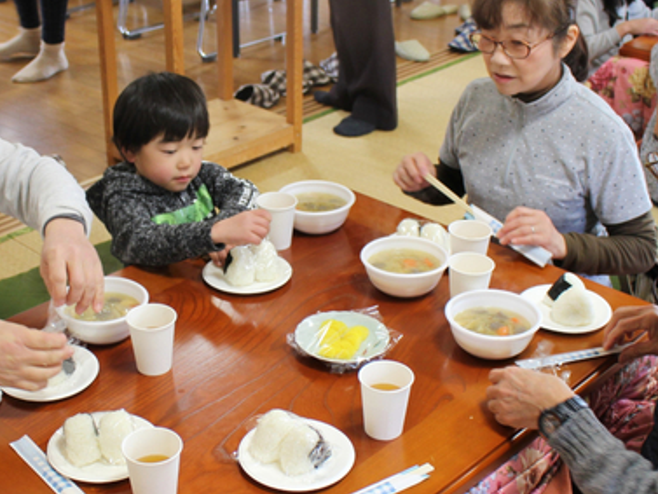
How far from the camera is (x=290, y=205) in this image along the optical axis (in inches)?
66.9

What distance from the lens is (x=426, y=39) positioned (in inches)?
220

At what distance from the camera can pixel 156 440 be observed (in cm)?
109

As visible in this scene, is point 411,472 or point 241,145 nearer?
point 411,472

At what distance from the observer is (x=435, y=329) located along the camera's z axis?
1477 mm

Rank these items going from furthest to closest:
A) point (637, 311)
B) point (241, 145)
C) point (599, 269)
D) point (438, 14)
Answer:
point (438, 14) > point (241, 145) > point (599, 269) > point (637, 311)

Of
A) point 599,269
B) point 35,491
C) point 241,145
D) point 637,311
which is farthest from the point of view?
point 241,145

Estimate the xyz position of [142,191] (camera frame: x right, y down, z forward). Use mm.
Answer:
(-404, -120, 1820)

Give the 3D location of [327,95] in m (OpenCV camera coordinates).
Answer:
(-0.01, -0.80, 4.52)

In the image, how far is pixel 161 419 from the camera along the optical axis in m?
1.22

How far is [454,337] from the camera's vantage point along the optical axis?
1430mm

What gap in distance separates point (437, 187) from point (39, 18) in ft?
13.2

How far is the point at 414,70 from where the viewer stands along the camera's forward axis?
5.03 m

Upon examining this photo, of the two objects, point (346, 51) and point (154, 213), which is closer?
point (154, 213)

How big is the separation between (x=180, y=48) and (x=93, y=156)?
806mm

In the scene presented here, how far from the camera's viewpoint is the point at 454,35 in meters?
5.59

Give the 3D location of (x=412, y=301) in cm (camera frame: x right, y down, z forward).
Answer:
(15, 10, 156)

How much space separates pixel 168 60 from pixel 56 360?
7.60 ft

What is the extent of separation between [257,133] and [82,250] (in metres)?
2.44

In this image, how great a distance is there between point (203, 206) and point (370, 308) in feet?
1.96

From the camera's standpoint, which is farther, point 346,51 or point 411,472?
point 346,51

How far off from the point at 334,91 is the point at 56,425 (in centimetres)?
349

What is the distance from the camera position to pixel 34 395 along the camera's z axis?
126 cm
